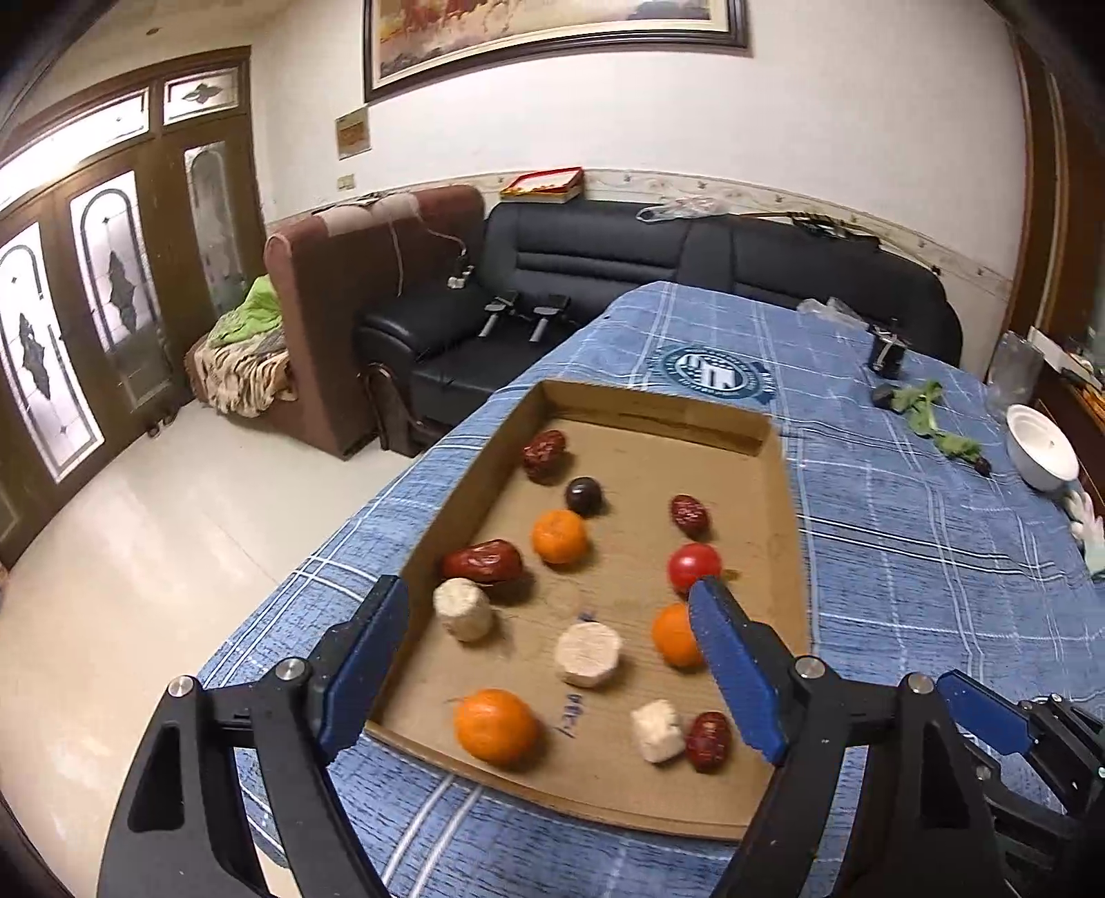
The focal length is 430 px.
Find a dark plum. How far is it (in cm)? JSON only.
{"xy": [584, 496], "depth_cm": 27.5}
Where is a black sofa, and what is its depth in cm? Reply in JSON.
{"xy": [622, 277], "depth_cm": 134.5}
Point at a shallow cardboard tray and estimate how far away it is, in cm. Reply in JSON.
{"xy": [788, 512], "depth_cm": 24.0}
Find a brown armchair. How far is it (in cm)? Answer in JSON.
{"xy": [346, 291], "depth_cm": 123.9}
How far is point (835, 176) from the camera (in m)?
0.991
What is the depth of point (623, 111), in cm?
119.8
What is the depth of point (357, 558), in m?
0.247
